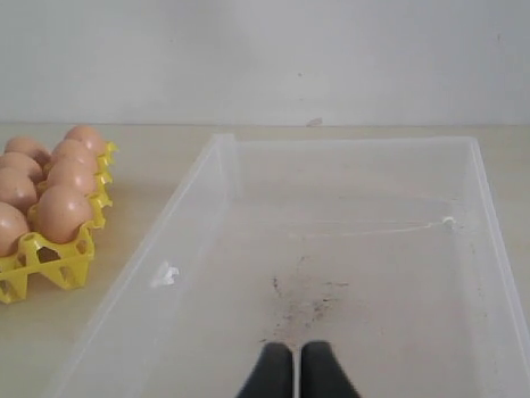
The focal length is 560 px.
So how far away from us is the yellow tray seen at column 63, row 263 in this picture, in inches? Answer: Roughly 18.1 inches.
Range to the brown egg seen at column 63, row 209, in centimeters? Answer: Roughly 47.0 centimeters.
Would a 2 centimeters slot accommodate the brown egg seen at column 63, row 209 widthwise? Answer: No.
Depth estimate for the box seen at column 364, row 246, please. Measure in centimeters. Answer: Roughly 47.4 centimeters.
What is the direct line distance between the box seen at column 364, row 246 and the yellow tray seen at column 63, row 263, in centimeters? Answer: Roughly 24.8 centimeters.
